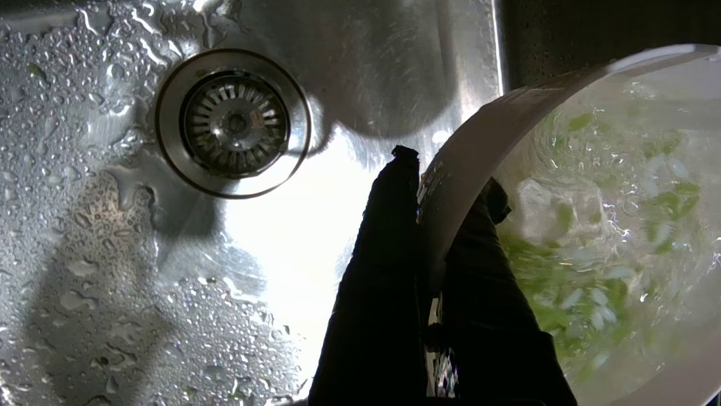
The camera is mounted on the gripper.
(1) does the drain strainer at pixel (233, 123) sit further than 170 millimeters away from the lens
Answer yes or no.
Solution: yes
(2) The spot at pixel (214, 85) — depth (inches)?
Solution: about 13.8 inches
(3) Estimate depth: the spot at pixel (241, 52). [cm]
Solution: about 34.7 centimeters
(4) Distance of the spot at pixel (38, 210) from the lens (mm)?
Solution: about 342 millimeters
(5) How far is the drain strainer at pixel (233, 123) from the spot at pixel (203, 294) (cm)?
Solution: about 15.1 centimeters
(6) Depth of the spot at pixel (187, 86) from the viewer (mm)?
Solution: about 345 millimeters
